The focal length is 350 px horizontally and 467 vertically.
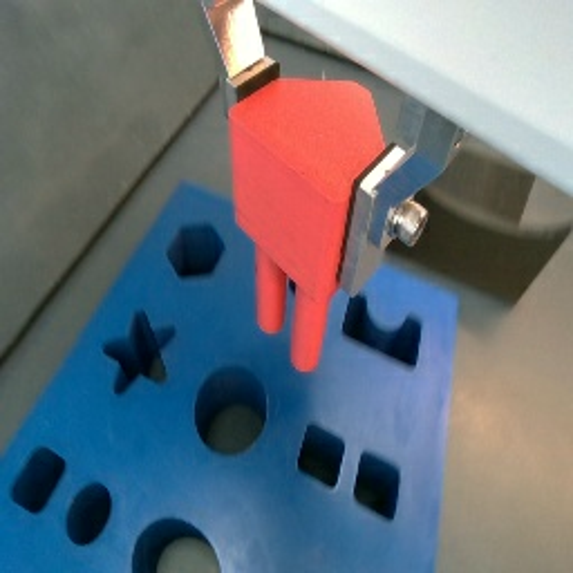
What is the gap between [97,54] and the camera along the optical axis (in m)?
0.302

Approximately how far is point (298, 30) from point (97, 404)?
455 mm

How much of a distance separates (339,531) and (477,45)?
6.74 inches

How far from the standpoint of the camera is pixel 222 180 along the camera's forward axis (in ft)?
1.204

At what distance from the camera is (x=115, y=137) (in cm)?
32.7

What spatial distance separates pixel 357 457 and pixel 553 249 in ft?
0.654

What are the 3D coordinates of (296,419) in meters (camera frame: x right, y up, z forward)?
(0.010, -0.057, 0.204)

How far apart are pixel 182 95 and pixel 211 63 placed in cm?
6.2

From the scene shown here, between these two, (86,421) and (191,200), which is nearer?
(86,421)

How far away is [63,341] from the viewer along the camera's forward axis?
277 mm

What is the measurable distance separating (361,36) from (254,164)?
6.3 centimetres

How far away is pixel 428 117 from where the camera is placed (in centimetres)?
9.1

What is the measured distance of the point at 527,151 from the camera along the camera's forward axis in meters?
0.063

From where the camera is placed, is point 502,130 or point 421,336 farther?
point 421,336

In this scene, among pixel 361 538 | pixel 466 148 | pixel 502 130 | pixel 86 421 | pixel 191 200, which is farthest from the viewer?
pixel 466 148

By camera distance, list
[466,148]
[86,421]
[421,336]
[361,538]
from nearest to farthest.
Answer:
1. [361,538]
2. [86,421]
3. [421,336]
4. [466,148]

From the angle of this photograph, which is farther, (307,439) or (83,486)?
(307,439)

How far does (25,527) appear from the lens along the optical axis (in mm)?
174

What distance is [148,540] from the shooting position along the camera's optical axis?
185mm

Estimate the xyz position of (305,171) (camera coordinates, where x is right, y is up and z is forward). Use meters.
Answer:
(0.009, 0.030, 0.117)

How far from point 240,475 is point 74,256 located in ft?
0.723

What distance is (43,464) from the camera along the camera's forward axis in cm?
19.7

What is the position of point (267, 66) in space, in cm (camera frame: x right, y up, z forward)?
(-0.5, 6.6, 13.8)
